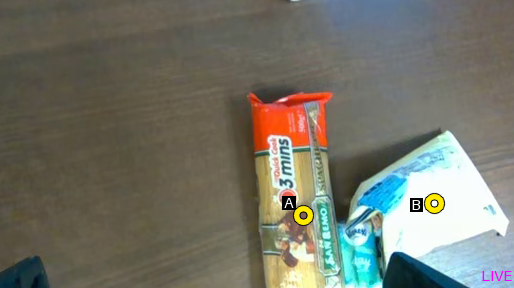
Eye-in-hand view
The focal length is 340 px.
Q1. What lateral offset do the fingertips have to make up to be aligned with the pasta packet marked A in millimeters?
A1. 88 mm right

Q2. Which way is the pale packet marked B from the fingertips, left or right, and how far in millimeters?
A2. 232 mm right

